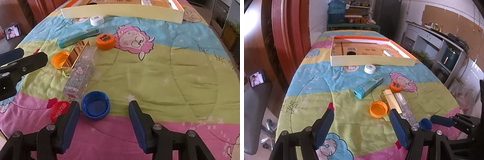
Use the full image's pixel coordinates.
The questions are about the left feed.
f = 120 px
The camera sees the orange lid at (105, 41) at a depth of 183 millimetres.
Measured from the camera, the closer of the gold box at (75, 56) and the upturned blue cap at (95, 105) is the upturned blue cap.
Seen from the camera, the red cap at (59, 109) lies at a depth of 121 millimetres.
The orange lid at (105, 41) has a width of 30 millimetres.
